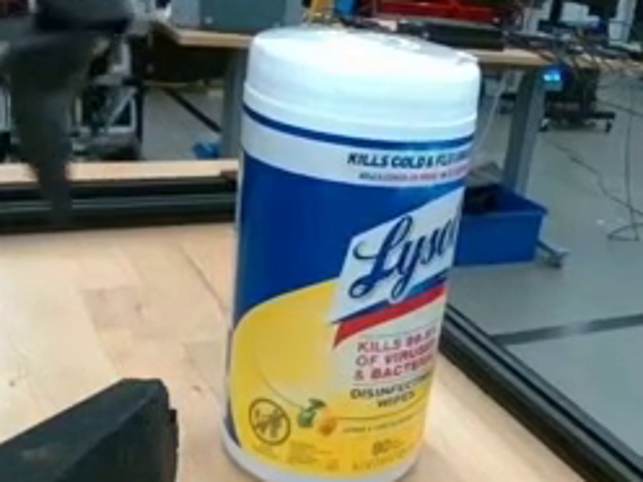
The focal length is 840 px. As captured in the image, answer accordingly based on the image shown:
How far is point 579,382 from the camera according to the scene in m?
2.164

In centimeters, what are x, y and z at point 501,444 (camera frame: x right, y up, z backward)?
(10.2, -11.4, -45.9)

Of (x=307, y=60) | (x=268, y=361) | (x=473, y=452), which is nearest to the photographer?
(x=307, y=60)

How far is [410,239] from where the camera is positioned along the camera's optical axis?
1.176ft

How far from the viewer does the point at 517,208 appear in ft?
9.814

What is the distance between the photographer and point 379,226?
1.154 feet

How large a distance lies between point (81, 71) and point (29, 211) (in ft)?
1.120

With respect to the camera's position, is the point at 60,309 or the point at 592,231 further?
the point at 592,231

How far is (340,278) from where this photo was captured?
0.360 metres

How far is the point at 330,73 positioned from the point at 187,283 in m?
0.317

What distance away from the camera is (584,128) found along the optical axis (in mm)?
4985

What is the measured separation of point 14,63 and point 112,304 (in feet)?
0.834

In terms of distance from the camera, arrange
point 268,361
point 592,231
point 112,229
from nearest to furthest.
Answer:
point 268,361
point 112,229
point 592,231

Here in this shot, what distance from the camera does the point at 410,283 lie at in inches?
14.44

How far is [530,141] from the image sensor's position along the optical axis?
3.173 m

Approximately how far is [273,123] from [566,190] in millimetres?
3656

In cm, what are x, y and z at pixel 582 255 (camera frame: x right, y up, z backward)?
(98.3, -5.3, -306.0)

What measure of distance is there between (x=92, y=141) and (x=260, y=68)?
6.537 feet

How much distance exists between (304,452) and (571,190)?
3.636 metres

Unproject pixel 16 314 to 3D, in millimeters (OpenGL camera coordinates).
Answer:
(-194, -48, -551)

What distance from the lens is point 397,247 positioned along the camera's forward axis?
0.358 m

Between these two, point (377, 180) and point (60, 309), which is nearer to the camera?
point (377, 180)
